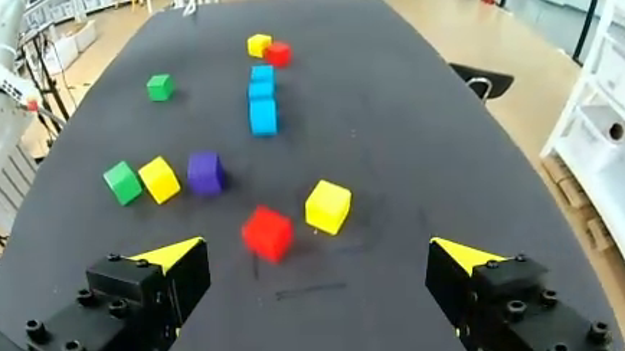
The distance from the yellow cube near (327,207) to the green cube near (123,181) is 212 millimetres.
To grasp the yellow cube near (327,207), the gripper must open about 36 millimetres.
Of the purple cube near (206,171) and the red cube near (267,232), the one nearer the lens is the red cube.
